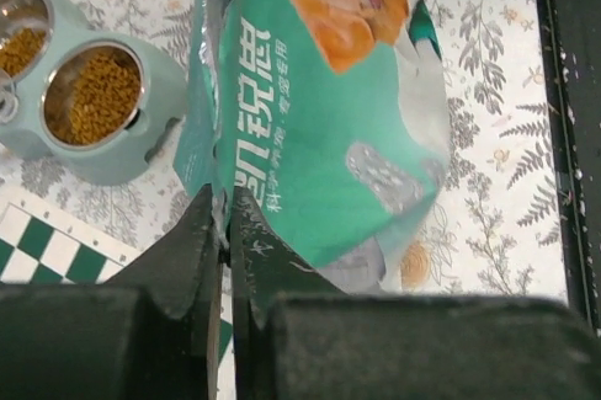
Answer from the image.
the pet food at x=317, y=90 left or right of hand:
Right.
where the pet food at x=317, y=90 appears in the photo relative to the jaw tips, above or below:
Above.
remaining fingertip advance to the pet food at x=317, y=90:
6 centimeters.
